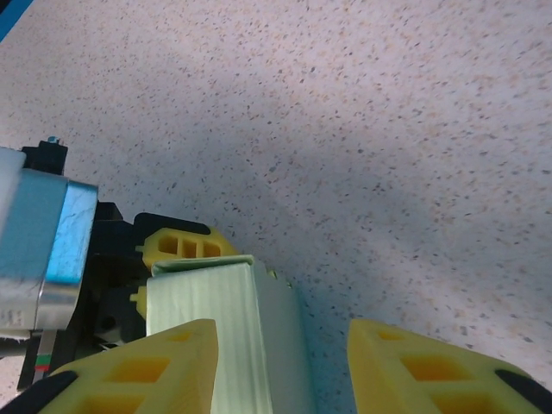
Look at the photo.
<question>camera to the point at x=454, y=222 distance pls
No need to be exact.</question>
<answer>The depth is 0.19 m.</answer>
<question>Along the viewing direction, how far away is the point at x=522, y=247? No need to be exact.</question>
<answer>Roughly 0.18 m from the viewpoint.</answer>
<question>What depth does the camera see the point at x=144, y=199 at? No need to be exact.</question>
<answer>Roughly 0.28 m from the viewpoint.</answer>
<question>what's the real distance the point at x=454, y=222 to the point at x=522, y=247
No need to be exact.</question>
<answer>approx 0.03 m</answer>
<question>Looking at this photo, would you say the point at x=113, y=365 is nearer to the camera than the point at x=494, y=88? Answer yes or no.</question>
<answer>Yes</answer>
